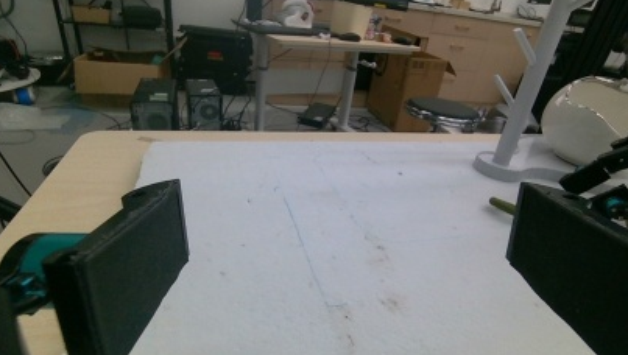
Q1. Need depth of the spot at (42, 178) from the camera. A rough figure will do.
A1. 143 centimetres

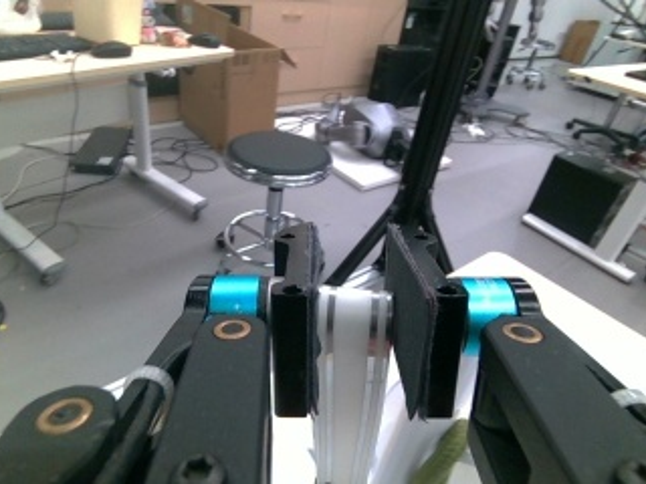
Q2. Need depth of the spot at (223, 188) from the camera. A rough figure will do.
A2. 193 centimetres

